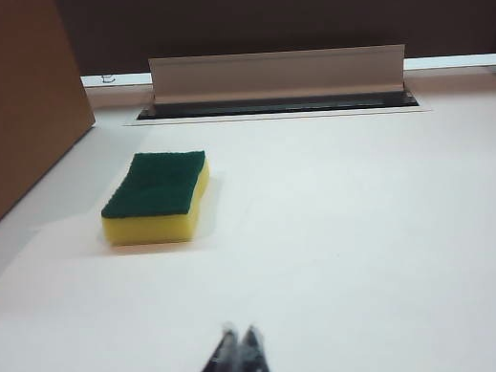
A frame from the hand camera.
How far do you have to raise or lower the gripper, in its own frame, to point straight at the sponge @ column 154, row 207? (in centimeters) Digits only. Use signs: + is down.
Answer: 12.8
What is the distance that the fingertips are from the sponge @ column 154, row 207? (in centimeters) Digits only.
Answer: 26.8
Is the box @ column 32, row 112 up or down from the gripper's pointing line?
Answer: down
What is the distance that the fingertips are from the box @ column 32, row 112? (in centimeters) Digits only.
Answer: 43.4
